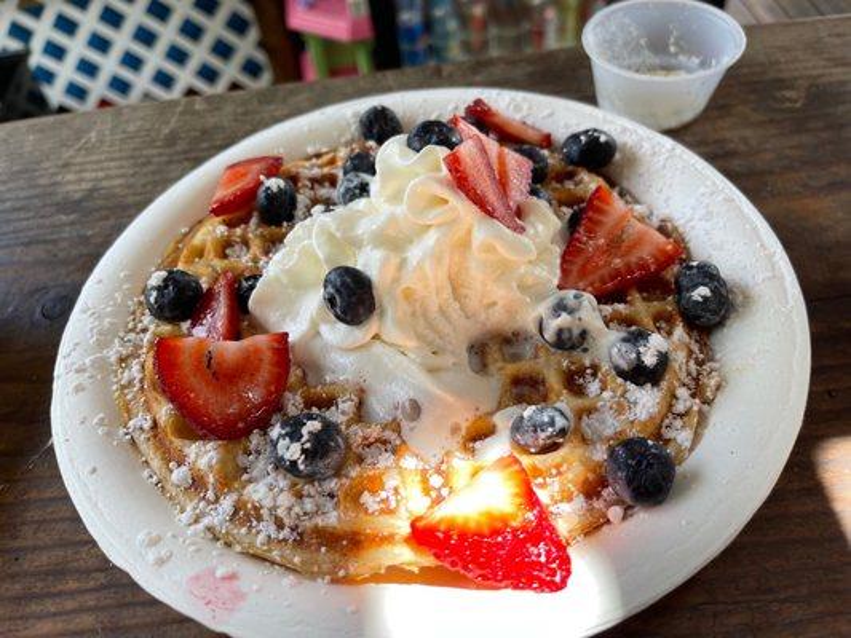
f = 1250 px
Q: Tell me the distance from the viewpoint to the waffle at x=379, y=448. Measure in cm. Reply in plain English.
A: Close to 34.8 cm.
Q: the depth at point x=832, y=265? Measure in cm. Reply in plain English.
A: Depth: 43.3 cm.
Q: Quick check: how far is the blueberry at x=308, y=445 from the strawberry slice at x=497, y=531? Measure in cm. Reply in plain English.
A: 5.6 cm or so.
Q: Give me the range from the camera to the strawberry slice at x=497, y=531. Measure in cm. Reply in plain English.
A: That's 32.1 cm.
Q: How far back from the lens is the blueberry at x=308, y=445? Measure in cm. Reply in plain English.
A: It's roughly 33.5 cm from the lens.
